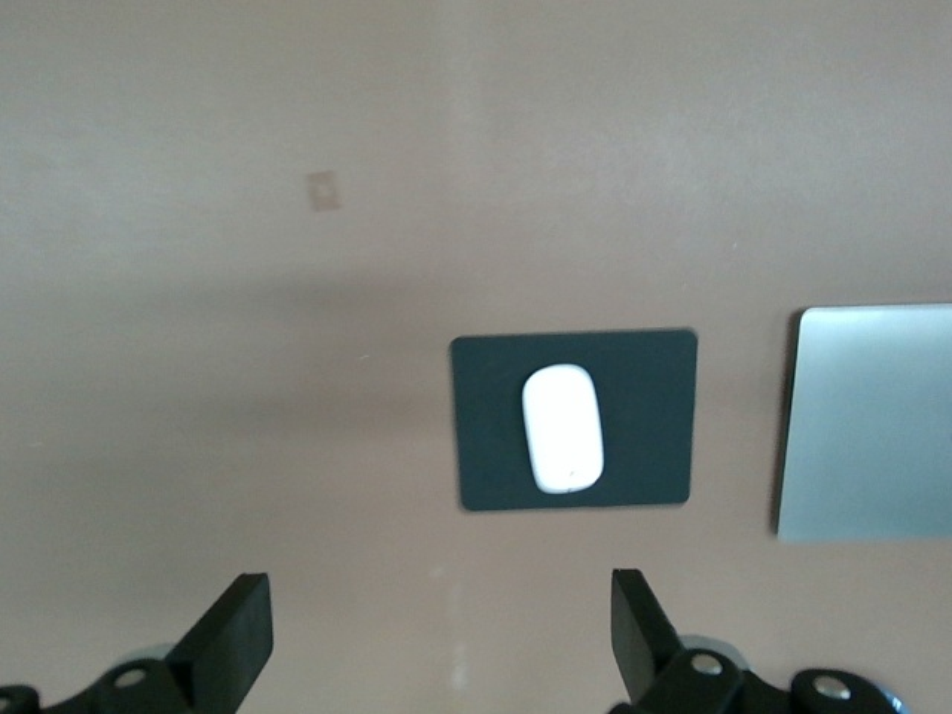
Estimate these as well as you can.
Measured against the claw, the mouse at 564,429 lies right.
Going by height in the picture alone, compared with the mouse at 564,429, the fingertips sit lower.
